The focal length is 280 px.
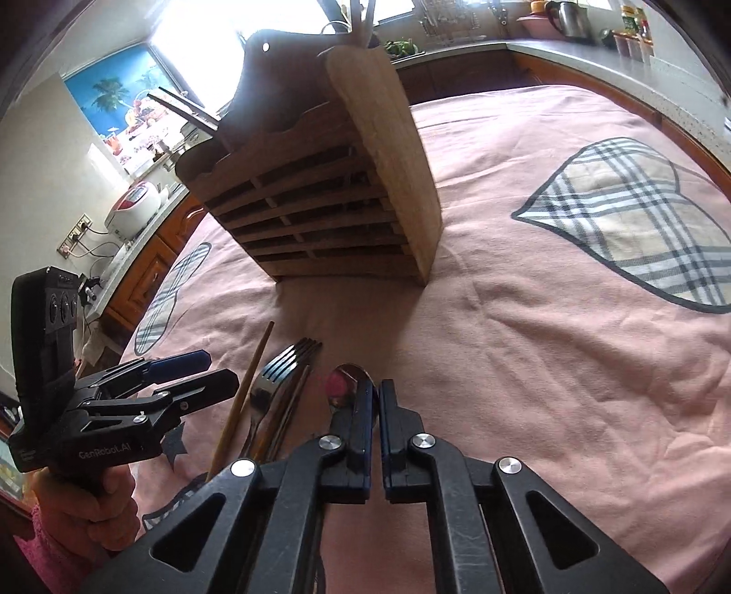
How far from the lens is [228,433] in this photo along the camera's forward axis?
0.511 feet

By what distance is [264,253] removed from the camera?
0.203 meters

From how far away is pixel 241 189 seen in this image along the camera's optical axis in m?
0.146

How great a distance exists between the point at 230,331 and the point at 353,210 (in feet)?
0.516

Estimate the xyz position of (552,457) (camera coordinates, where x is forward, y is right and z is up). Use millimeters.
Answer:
(85, 72, -57)

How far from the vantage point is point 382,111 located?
4.09 inches

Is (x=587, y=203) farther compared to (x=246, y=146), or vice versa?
(x=587, y=203)

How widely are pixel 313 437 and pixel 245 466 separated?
76mm

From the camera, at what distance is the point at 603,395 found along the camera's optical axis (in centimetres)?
8.7

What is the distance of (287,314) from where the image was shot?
0.666 ft

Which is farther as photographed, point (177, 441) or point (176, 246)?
point (176, 246)

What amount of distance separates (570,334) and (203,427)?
242mm

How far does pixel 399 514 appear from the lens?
0.321ft

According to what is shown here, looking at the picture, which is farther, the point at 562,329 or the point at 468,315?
the point at 468,315

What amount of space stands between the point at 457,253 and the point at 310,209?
0.094 m

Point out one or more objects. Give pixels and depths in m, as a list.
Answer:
- shiny metal spoon (349,379): 0.125 m

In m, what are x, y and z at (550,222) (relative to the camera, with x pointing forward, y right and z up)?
(0.152, 0.118, 0.060)

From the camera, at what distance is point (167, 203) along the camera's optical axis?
3.352 feet
